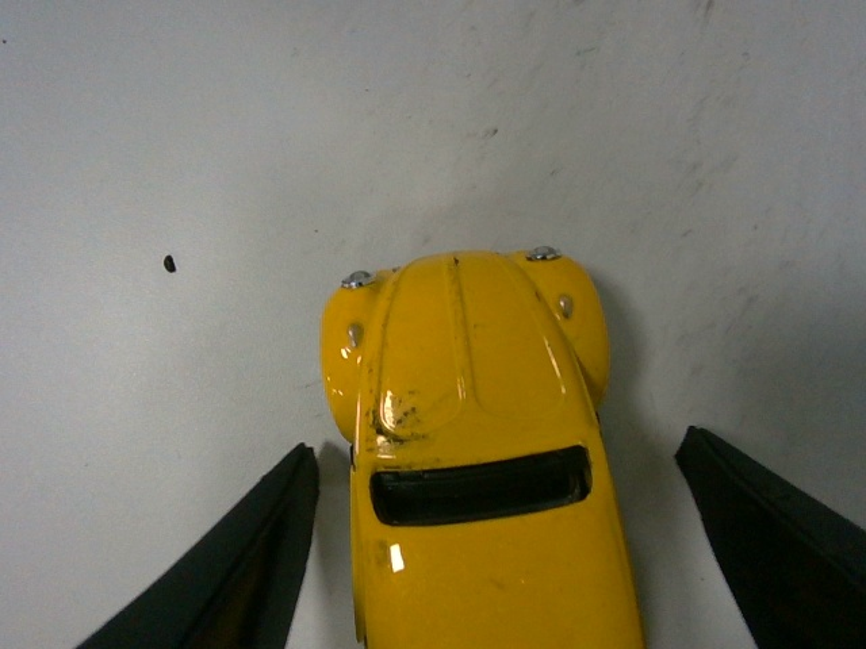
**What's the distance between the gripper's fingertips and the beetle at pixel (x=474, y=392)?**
2.2 cm

